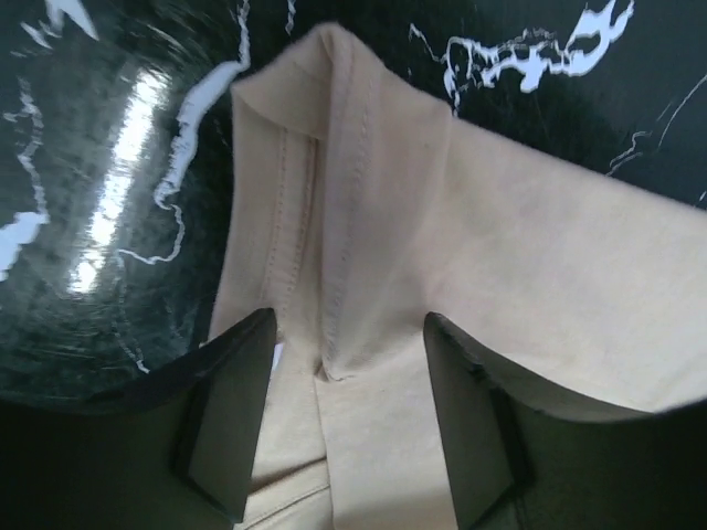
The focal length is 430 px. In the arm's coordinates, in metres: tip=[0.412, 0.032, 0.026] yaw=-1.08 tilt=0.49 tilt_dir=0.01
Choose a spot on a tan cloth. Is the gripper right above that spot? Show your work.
Tan cloth: at (497, 243)
Going straight down, the gripper lands at: (349, 324)
Gap right in the image ~ 0.056 m
Gap up in the image ~ 0.024 m
Image right, in the arm's axes = (cos(yaw), sin(yaw)) = (cos(-1.08), sin(-1.08)) = (0.471, -0.882)
Image up, in the arm's axes = (-sin(yaw), cos(yaw)) = (0.882, 0.471)
Move = gap right * image right + gap up * image up = 0.056 * (0.471, -0.882) + 0.024 * (0.882, 0.471) = (0.048, -0.038) m
Goal = tip + move = (0.412, 0.032) + (0.048, -0.038) = (0.460, -0.006) m
Distance to move = sqrt(0.048**2 + (-0.038)**2) = 0.061 m
Lined up (within 0.02 m)? 0.061 >= 0.02, so no
